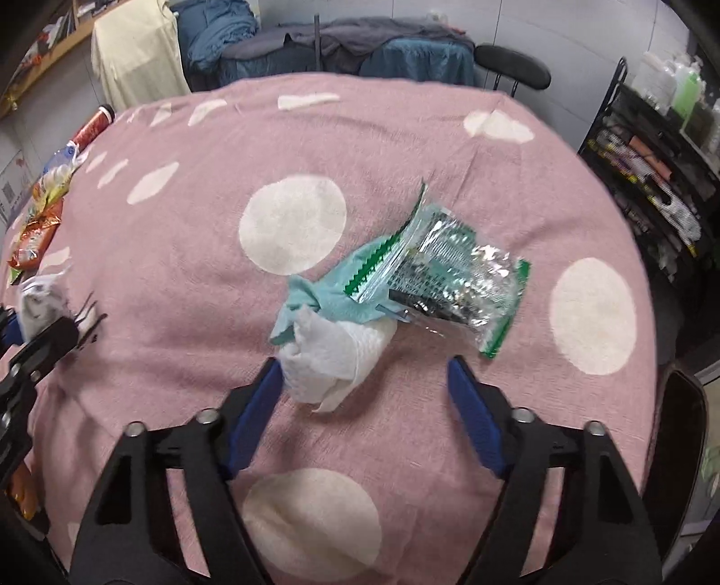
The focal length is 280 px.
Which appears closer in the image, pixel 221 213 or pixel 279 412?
pixel 279 412

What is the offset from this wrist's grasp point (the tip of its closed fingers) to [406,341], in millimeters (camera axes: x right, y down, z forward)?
(21, -9, 20)

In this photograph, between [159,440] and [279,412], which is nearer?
[159,440]

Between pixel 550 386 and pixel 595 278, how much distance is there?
71mm

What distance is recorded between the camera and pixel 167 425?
96mm

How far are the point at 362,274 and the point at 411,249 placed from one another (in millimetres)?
25

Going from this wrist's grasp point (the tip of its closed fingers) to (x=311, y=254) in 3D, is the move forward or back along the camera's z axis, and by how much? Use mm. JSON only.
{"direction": "forward", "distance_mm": 35}

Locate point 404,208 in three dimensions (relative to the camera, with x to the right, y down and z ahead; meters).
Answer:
(0.023, -0.049, 0.160)

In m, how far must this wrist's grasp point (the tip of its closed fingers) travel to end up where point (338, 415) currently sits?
0.04

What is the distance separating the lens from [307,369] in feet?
0.36

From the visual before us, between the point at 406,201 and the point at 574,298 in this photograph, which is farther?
the point at 406,201

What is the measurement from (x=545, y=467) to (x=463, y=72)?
112.3 centimetres

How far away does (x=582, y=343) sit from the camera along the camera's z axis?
10.8 cm

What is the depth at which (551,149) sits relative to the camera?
17.8 cm

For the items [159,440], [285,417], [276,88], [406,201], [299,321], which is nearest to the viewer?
[159,440]

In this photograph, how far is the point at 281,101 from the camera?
0.25 metres

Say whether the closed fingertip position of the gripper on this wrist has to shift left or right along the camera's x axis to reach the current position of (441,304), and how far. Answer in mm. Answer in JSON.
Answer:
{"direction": "right", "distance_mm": 32}

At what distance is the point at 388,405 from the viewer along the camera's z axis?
0.456 ft

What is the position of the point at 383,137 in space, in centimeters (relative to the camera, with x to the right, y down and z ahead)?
(1.3, -11.5, 18.5)

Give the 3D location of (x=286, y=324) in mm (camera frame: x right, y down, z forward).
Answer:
(-34, 15, 116)

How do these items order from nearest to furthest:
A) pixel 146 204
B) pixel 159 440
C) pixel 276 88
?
pixel 159 440, pixel 146 204, pixel 276 88

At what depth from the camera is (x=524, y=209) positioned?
14.3 centimetres

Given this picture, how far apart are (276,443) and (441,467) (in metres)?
0.08

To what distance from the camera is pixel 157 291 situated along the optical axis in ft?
0.45

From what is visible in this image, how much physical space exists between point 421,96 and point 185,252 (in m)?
0.26

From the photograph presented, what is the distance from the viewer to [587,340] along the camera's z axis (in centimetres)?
10.7

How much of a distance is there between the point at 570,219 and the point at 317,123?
0.21 meters
